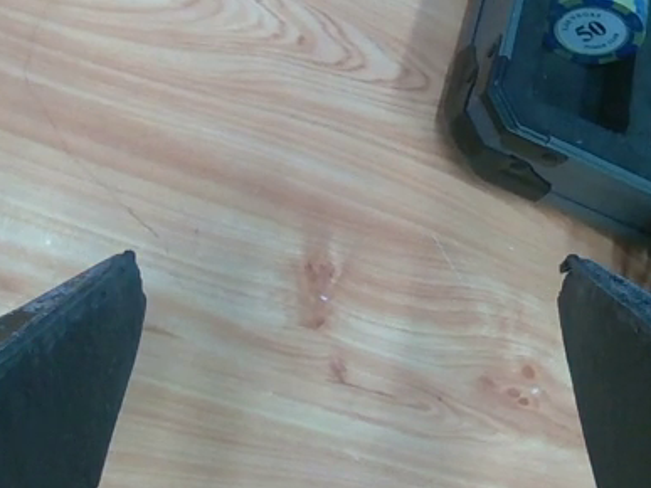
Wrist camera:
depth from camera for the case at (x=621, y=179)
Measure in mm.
About 258 mm.
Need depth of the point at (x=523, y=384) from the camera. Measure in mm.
About 284 mm.
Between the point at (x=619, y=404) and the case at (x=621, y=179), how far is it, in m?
About 0.161 m.
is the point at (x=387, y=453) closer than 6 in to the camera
No.
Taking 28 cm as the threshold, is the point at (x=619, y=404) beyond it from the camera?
No.
